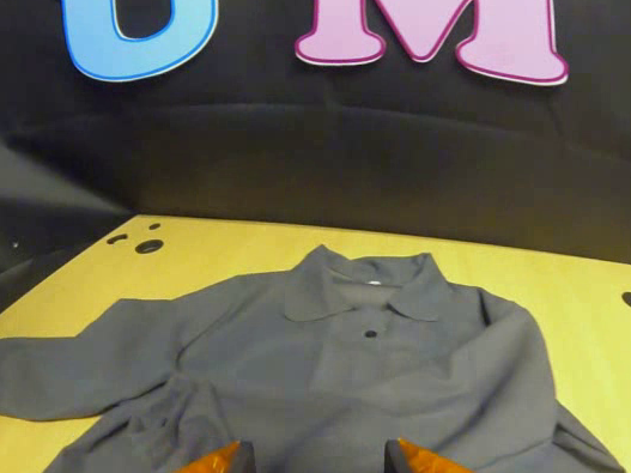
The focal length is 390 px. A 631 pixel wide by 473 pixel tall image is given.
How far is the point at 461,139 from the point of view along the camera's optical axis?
53.1 cm

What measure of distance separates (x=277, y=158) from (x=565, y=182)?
1.566 ft

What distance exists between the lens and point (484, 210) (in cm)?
60.4

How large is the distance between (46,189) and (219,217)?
424mm

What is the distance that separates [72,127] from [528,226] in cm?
87.9

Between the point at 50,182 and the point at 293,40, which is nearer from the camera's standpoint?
the point at 293,40

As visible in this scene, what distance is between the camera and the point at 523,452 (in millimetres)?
244

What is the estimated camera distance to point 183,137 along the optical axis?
624 millimetres

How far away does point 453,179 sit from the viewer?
1.908 feet

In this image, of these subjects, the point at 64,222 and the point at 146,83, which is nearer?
the point at 146,83

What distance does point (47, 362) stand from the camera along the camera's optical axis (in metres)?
0.36

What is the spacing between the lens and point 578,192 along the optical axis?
0.53 m

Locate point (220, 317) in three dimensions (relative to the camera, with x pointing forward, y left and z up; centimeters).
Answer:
(48.8, 12.6, -12.1)

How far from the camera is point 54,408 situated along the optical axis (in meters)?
0.30

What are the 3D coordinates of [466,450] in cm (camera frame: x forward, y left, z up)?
(25.4, -12.8, -19.6)

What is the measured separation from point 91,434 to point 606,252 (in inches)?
33.36

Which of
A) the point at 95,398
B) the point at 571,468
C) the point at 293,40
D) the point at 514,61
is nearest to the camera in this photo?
the point at 571,468

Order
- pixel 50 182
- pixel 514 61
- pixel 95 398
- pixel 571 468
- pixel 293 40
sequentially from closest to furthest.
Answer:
pixel 571 468, pixel 95 398, pixel 514 61, pixel 293 40, pixel 50 182

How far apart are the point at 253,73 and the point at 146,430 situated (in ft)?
1.76

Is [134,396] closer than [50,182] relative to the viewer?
Yes

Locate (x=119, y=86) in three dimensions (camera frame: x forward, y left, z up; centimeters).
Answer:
(55.8, 33.1, 30.6)

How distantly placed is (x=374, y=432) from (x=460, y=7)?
56.5 cm

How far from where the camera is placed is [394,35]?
1.470ft
